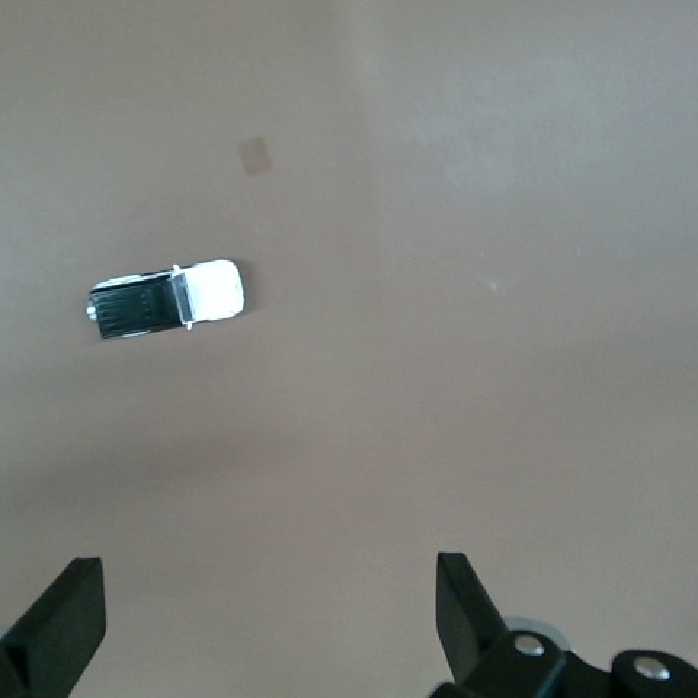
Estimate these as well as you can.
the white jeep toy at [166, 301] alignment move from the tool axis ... Left: 11.2 cm, up: 8.0 cm
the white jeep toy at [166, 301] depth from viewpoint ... 48.2 cm
